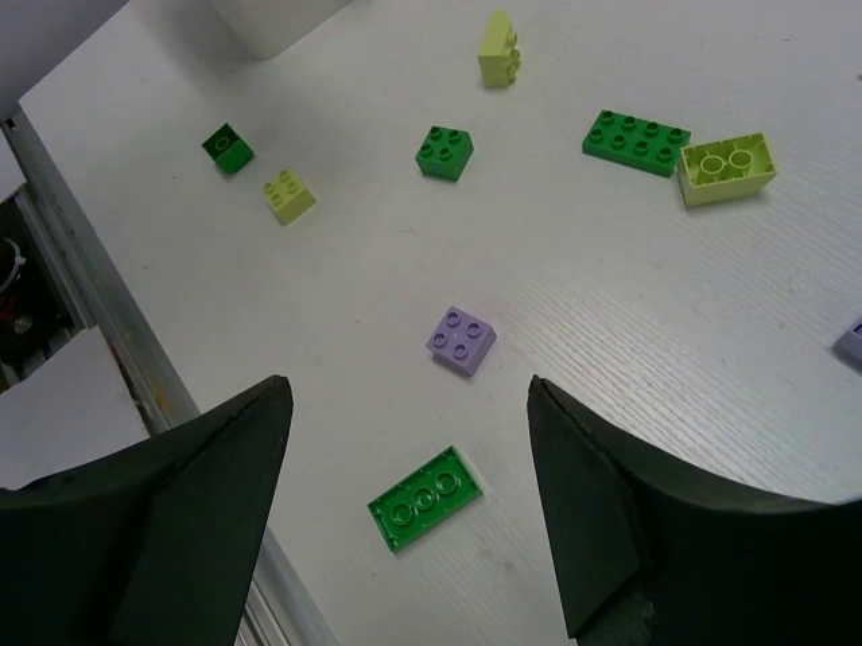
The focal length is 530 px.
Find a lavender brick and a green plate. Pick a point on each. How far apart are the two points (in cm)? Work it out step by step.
Lavender brick: at (461, 338), depth ≈ 33.2 cm
Green plate: at (427, 498), depth ≈ 31.5 cm
Gap in the image plane ≈ 9.8 cm
Depth gap = 33.2 - 31.5 = 1.7 cm
Straight-line distance = √(gap in the image plane² + depth gap²) = √(9.8² + 1.7²) = 9.9 cm
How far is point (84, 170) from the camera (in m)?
0.553
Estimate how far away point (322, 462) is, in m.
0.351
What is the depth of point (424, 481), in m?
0.319
